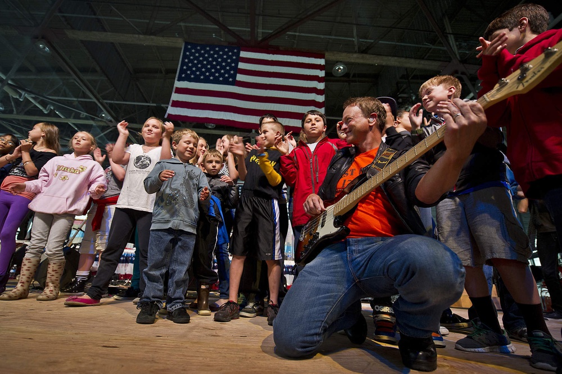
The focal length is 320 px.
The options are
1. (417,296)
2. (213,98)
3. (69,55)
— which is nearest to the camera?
(417,296)

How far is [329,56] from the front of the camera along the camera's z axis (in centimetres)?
801

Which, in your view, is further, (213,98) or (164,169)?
(213,98)

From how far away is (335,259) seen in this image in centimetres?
169

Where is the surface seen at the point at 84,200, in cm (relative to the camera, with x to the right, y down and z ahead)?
(-211, 14, 342)

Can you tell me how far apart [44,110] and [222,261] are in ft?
38.3

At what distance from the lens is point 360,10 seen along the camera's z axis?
9.05 metres

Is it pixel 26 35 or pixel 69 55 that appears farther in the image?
pixel 69 55

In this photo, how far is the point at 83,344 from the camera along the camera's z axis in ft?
4.85

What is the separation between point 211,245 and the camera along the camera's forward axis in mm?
3199

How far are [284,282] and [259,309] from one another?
0.92 metres

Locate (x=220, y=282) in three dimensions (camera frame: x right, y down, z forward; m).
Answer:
(-0.66, 1.04, 3.49)

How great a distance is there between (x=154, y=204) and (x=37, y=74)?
11.0 meters

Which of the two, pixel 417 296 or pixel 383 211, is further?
pixel 383 211

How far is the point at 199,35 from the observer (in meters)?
10.0

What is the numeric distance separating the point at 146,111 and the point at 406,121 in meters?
11.8

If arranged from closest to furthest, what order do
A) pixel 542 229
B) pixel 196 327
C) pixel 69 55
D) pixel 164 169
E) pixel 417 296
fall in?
pixel 417 296 < pixel 196 327 < pixel 164 169 < pixel 542 229 < pixel 69 55

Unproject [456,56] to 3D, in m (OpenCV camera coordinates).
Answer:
(4.34, -3.21, 7.89)

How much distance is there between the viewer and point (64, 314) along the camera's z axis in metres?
2.31

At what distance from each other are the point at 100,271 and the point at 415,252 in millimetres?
2744

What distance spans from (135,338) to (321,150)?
2064mm

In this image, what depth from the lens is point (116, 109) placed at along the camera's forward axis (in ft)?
40.4

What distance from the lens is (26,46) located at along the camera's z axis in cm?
845
